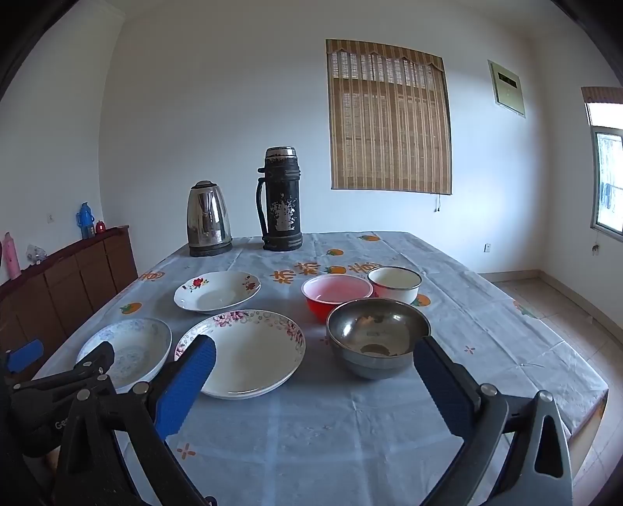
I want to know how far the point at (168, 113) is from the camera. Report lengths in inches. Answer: 64.1 inches
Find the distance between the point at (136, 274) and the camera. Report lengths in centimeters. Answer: 217.3 centimeters
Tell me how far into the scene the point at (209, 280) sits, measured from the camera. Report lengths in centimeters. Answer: 50.3 centimeters
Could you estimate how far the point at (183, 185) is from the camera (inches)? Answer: 74.6 inches
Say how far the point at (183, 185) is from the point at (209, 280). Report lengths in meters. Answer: 1.877 meters
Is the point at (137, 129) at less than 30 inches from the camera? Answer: No
